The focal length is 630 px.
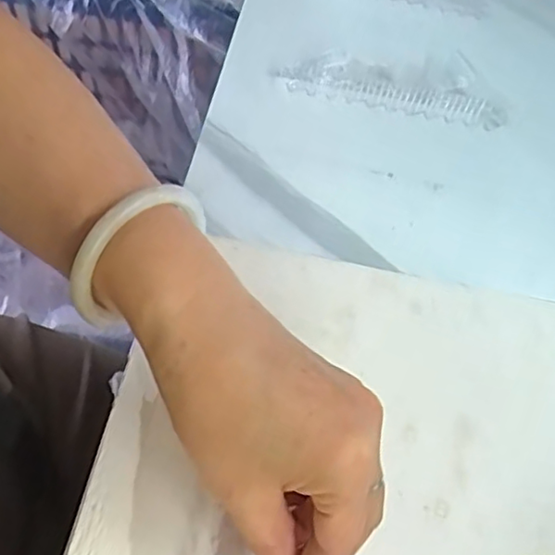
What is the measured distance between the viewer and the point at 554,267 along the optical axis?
1.309 feet

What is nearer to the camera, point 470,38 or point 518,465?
point 518,465

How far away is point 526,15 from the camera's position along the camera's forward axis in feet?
1.69

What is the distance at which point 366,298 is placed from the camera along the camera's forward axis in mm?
381

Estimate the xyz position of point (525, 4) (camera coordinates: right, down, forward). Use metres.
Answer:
(0.210, -0.231, 0.519)

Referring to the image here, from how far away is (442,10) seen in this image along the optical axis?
1.690 ft

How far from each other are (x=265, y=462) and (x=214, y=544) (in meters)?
0.09

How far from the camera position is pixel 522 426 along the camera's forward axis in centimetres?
35.1

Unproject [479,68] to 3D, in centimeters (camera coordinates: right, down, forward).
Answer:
(15.3, -15.9, 46.9)

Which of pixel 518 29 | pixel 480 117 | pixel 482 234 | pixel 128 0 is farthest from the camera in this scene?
pixel 128 0

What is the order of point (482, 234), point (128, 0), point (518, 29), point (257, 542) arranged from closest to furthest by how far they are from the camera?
point (257, 542)
point (482, 234)
point (518, 29)
point (128, 0)

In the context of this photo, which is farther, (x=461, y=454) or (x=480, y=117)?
(x=480, y=117)

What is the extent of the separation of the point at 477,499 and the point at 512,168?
226 mm

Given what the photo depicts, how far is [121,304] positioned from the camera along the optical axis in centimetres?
25.1

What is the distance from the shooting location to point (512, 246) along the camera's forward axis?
1.329 ft

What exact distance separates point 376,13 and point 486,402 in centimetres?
33.8

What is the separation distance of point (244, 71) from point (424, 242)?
0.627ft

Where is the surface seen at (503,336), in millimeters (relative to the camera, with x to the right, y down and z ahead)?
(135, 35, 376)

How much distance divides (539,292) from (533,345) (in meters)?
0.04

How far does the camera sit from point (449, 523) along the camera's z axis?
0.32m

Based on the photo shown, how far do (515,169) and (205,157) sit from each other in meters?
0.21

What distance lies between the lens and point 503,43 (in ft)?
1.61
